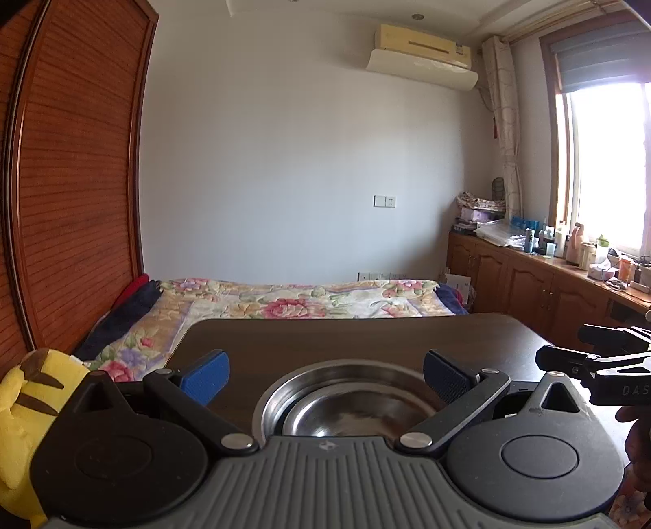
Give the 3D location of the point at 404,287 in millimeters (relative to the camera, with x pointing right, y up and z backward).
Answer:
(362, -5, -1502)

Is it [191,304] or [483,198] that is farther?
[483,198]

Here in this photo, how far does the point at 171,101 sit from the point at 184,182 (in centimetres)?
63.7

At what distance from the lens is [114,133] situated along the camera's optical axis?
31.73 inches

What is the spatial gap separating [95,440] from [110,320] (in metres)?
0.998

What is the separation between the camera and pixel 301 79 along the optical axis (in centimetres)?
175.8

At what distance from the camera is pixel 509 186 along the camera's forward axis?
179.3cm

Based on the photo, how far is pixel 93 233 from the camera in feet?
2.555

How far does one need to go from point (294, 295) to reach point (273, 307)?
0.533ft

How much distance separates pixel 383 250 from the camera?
2.203m

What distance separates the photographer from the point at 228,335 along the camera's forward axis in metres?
0.484

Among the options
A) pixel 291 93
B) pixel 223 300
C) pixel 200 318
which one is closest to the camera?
pixel 200 318

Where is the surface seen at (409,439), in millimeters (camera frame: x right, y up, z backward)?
(18, -35, -62)

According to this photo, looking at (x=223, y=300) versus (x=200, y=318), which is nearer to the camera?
(x=200, y=318)

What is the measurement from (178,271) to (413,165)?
1.878 metres

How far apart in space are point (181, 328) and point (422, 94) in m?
2.187

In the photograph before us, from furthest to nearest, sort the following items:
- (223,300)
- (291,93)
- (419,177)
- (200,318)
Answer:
(419,177) → (291,93) → (223,300) → (200,318)

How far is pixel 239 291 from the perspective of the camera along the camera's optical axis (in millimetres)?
1368

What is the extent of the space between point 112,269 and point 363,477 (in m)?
1.193

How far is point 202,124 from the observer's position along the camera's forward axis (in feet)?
5.756

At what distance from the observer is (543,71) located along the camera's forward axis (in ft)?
4.247

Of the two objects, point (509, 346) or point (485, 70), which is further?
point (485, 70)

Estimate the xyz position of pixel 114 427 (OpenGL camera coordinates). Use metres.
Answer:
(-0.054, -0.035, -0.056)
